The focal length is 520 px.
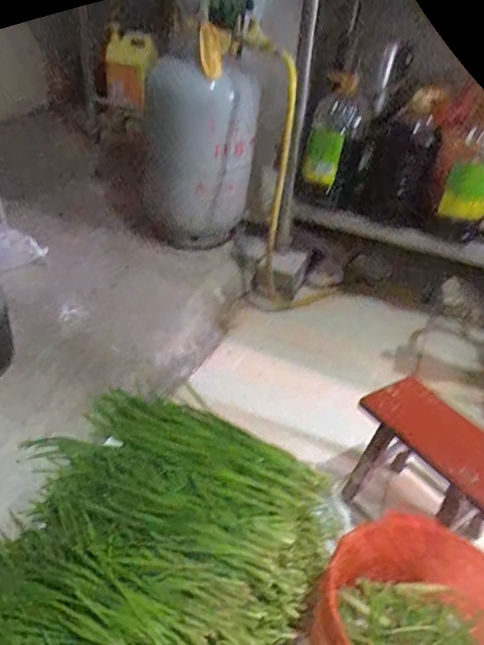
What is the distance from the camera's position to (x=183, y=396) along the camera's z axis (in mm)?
1253

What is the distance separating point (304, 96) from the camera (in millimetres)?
1355

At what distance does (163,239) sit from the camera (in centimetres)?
156.1

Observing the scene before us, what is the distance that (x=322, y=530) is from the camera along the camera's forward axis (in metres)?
0.90

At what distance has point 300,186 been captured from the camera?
1.50m

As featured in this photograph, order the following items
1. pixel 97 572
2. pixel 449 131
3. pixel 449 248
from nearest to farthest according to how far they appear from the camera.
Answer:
1. pixel 97 572
2. pixel 449 131
3. pixel 449 248

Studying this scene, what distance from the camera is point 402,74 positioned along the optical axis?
59.56 inches

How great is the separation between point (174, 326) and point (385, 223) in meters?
0.68

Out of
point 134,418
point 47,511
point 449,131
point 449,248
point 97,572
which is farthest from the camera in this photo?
point 449,248

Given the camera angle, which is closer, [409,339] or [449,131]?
[449,131]

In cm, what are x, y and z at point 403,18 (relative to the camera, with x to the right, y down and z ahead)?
(44.3, -83.2, 141.8)

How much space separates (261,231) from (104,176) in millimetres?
939

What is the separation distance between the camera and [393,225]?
1492 mm

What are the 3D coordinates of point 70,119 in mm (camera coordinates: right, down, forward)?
(-587, -695, 1770)

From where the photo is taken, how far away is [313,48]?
4.422 ft

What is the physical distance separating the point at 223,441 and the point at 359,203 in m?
0.84

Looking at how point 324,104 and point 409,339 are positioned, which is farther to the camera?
point 409,339

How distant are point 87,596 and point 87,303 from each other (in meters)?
0.77

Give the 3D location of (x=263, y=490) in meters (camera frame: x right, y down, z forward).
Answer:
(0.040, 0.306, 0.944)

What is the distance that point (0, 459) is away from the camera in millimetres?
972

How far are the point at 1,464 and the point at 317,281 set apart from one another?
103.7cm

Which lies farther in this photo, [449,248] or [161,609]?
[449,248]

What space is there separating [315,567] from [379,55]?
1.36 m
